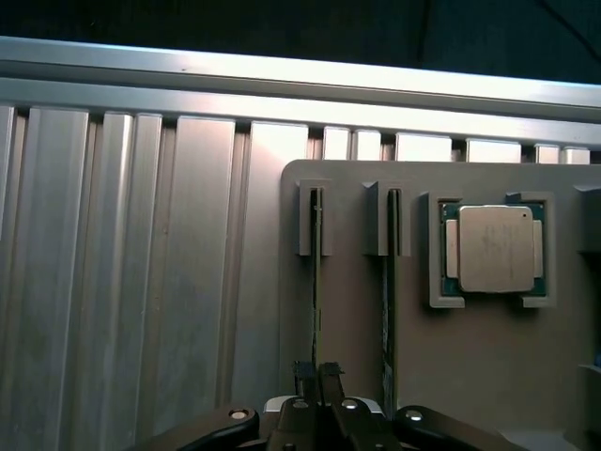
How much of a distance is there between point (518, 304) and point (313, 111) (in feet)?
0.486

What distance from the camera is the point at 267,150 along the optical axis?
0.200m

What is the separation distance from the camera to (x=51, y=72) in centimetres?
20.0

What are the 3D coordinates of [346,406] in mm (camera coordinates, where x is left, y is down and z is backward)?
(-12, 47, -97)

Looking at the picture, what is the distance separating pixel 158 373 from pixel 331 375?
0.114m

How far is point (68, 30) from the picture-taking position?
1.058 meters

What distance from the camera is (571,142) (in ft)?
0.680

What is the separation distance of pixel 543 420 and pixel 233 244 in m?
0.188

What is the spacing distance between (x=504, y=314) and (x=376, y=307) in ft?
0.225

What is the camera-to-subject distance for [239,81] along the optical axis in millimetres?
203

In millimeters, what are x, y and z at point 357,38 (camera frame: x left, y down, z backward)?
(-172, -570, -1097)

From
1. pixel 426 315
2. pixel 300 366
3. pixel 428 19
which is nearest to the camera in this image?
pixel 300 366

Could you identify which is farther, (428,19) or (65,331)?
(428,19)

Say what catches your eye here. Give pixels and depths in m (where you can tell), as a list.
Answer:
- grey holder [352,311]: 0.191 m
- ram [316,272]
- square silver processor [489,250]: 0.180 m

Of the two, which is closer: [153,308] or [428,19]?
[153,308]

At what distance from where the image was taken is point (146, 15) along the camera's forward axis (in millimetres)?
1075

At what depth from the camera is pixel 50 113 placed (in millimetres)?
197

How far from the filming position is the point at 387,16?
110.8cm
